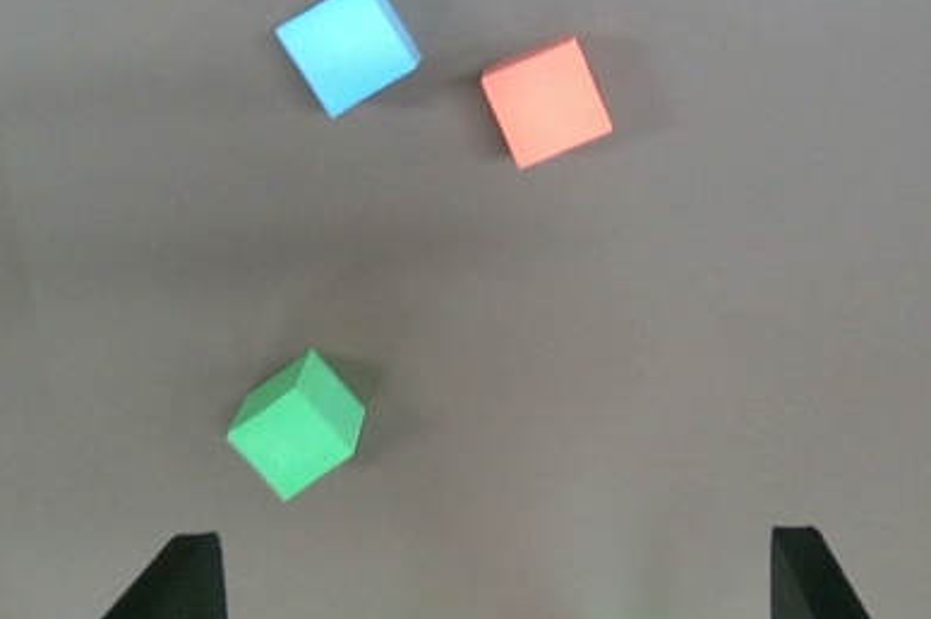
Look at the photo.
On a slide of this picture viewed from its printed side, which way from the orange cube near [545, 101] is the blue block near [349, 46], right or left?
Left.
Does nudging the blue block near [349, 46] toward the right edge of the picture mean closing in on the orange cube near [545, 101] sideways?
Yes.
